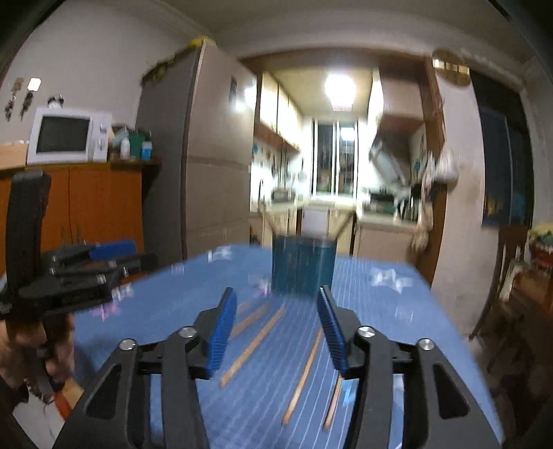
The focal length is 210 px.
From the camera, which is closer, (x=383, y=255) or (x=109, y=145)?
(x=109, y=145)

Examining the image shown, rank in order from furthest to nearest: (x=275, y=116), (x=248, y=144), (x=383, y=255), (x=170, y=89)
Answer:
(x=275, y=116), (x=383, y=255), (x=248, y=144), (x=170, y=89)

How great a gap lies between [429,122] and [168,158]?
174.7 cm

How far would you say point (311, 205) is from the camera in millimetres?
3194

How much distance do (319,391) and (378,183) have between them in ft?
11.175

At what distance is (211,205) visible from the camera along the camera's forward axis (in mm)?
1059

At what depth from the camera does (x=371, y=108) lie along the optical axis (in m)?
2.178

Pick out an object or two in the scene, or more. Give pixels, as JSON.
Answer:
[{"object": "microwave", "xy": [69, 134]}]

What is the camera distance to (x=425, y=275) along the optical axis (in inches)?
48.50

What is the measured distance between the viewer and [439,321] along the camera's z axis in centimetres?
33.0

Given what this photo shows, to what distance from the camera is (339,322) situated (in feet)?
0.278

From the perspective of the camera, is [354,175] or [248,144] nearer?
[248,144]

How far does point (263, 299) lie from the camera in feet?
1.527

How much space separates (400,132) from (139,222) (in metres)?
2.293

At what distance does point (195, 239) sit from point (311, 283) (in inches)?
27.89

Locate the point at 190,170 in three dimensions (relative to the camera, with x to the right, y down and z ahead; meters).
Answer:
(-0.391, -0.300, 0.895)

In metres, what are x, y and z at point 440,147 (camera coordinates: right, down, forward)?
(1.077, -0.574, 0.987)

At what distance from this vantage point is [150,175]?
1.009 metres
